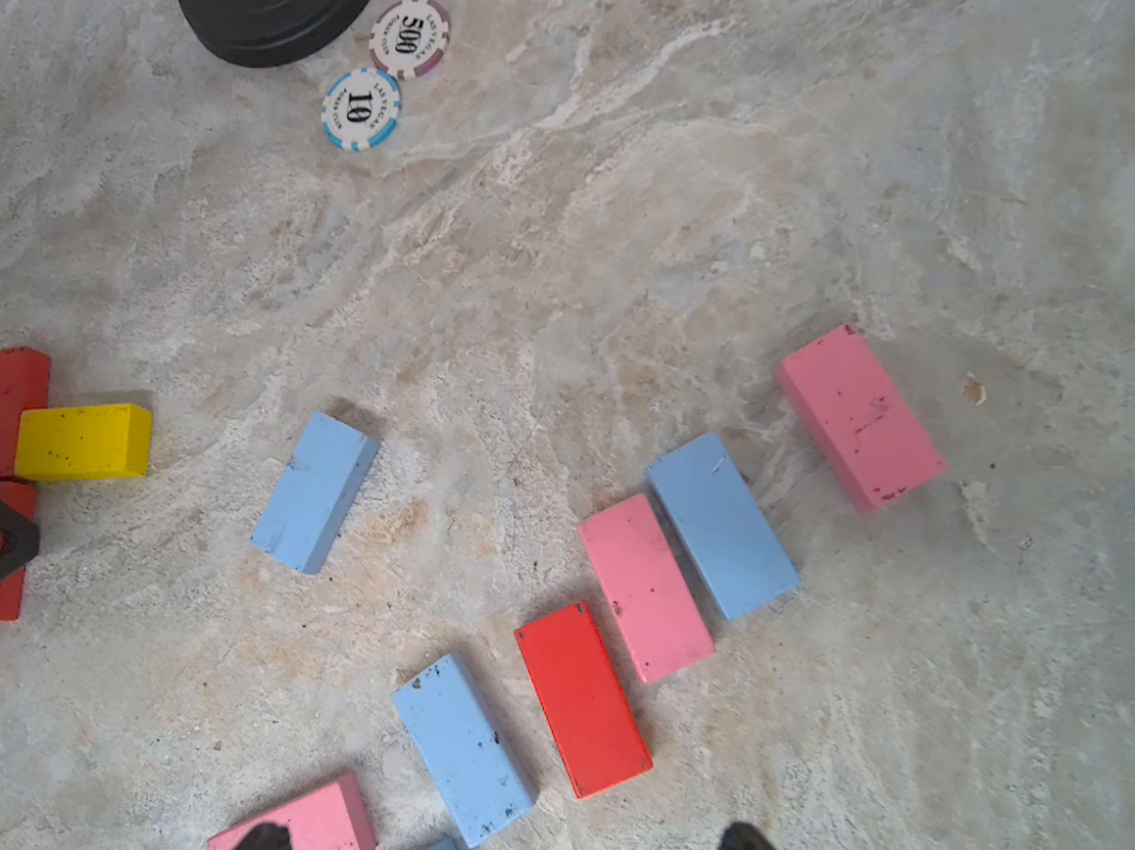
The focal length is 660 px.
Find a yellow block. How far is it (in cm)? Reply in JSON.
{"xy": [76, 443], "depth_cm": 30.6}
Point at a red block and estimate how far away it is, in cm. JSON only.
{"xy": [572, 675], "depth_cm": 24.4}
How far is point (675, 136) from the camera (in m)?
0.286
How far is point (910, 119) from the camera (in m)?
0.266
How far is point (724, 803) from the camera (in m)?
0.239
